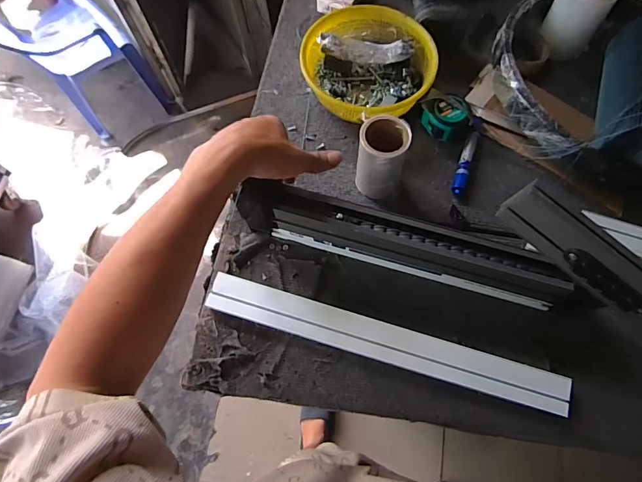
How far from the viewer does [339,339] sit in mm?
495

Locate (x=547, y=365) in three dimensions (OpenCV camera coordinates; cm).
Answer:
(28.9, 15.9, 47.9)

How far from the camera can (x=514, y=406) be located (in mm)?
465

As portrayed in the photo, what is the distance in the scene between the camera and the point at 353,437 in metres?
1.403

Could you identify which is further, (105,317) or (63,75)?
(63,75)

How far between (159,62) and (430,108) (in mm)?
1813

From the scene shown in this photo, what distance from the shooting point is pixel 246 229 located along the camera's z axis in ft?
1.844

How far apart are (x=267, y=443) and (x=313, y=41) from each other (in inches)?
54.94

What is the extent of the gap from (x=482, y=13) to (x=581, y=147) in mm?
353

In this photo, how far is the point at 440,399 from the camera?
47.1 centimetres

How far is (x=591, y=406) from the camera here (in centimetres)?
46.4

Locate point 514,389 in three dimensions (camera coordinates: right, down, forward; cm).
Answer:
(24.1, 18.5, 46.6)

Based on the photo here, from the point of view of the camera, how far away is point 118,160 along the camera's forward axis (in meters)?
2.153

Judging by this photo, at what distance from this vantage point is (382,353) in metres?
0.487

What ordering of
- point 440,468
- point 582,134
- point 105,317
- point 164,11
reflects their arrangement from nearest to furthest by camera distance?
point 105,317, point 582,134, point 440,468, point 164,11

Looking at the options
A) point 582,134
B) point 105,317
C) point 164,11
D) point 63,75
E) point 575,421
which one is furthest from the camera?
point 164,11

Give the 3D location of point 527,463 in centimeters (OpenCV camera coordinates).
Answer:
(76.6, 82.7, 138.0)

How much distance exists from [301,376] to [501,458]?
1.343 m

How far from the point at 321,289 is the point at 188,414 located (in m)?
1.307

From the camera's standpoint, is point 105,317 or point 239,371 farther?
point 239,371

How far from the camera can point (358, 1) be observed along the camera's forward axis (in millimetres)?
735

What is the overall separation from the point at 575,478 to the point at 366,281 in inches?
54.53

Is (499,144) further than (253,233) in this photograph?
Yes
